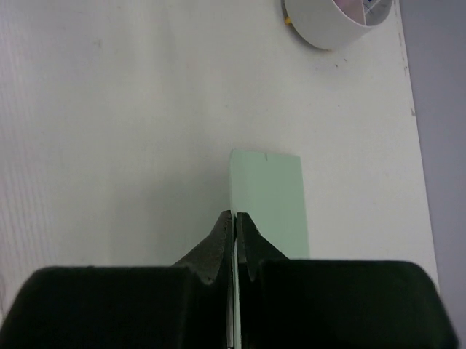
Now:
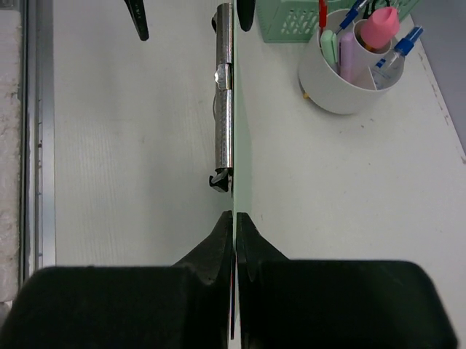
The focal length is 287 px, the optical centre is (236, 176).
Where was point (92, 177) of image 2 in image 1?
[30, 84]
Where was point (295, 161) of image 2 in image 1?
[271, 93]
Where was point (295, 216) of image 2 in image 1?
[267, 151]
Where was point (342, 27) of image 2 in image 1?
out of view
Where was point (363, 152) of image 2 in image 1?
[334, 92]
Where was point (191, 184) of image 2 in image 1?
[160, 106]
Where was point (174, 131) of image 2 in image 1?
[139, 38]
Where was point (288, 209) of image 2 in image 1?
[261, 143]
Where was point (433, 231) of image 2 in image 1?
[381, 174]
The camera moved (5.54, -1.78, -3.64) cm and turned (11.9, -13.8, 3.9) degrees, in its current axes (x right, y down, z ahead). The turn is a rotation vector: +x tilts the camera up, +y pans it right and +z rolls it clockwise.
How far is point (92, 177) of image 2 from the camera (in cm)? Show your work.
Match in image 1: (30, 84)
Lens distortion: small
With the camera's turn undone = (30, 84) rotated by (-11.9, 13.8, -3.9) degrees = (123, 164)
Shift in x = 123 − 92 = 31 px
Pixels from centre = 123 − 236 = -113 px
Depth = (focal length × move right − pixels from centre × move ahead) / shift = (287 × 5.54 − (-113) × (-3.64)) / 31 = (1589.98 − 411.32) / 31 = 1178.66 / 31 = 38.0 cm
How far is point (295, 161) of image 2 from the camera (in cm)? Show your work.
Match in image 1: (271, 93)
Lens distortion: small
With the camera's turn undone = (271, 93) rotated by (-11.9, 13.8, -3.9) degrees = (338, 148)
Shift in x = 338 − 295 = 43 px
Pixels from centre = 338 − 236 = 102 px
Depth = (focal length × move right − pixels from centre × move ahead) / shift = (287 × 5.54 − 102 × (-3.64)) / 43 = (1589.98 − (-371.28)) / 43 = 1961.26 / 43 = 45.6 cm
